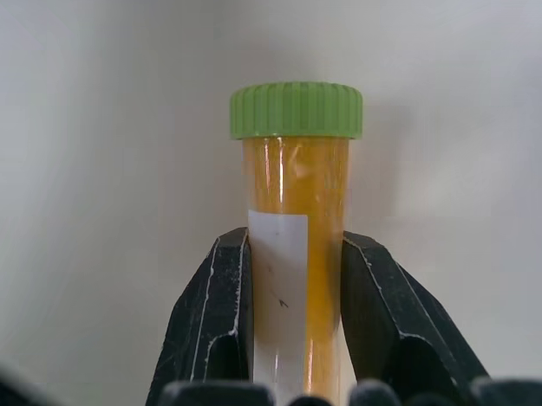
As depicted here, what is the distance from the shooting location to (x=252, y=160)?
3.24 inches

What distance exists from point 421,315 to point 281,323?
0.034 metres

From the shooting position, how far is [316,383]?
0.089 m

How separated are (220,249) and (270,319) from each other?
2.2 cm

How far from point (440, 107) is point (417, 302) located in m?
0.070

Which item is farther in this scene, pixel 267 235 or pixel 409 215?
pixel 409 215

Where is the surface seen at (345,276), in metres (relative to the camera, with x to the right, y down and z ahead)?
(0.018, 0.018, 0.084)

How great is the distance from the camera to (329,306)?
0.282 feet

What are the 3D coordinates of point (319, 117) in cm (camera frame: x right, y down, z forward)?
(1.1, -1.9, 7.4)

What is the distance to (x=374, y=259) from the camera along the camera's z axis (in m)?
0.074

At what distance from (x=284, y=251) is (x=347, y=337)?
26mm

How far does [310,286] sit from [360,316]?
0.044 feet

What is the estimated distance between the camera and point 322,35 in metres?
0.109

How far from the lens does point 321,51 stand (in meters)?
0.109

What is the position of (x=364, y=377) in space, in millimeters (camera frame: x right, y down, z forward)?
(19, 36, 71)

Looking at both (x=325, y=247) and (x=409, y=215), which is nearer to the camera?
(x=325, y=247)

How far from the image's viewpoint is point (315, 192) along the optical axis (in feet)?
0.257

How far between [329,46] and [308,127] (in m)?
0.049

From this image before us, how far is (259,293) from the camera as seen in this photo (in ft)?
0.276

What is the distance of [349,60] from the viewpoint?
10.8cm
